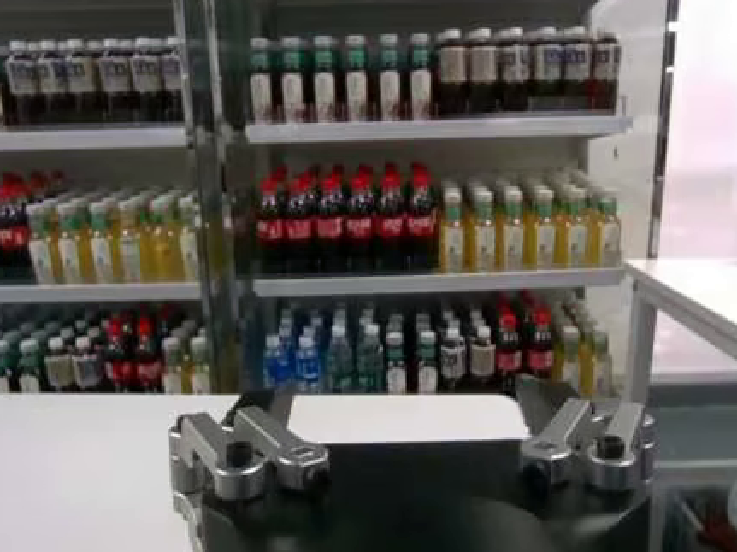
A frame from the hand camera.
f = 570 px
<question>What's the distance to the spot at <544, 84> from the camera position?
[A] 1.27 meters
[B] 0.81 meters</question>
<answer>[A] 1.27 meters</answer>
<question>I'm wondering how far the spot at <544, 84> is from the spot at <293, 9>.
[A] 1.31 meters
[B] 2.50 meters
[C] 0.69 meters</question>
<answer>[C] 0.69 meters</answer>
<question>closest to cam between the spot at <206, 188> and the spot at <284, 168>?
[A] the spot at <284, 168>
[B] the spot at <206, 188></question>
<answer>[B] the spot at <206, 188></answer>
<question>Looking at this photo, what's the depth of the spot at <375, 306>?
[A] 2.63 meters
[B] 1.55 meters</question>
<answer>[B] 1.55 meters</answer>
